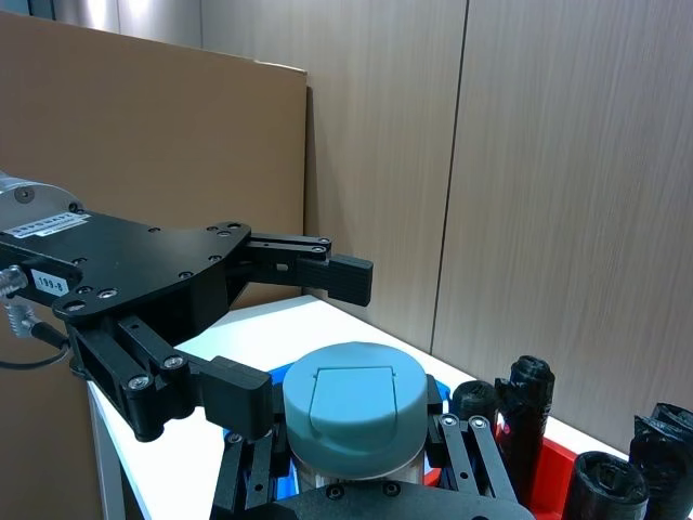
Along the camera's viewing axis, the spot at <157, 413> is 11.2 centimeters out.
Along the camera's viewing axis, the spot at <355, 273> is 18.3 centimeters out.
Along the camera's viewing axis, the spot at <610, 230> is 51.6 centimeters out.
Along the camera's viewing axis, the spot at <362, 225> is 87.0 centimeters out.
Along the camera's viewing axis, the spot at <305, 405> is 12.1 centimeters out.
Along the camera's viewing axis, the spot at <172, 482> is 46.1 centimeters out.
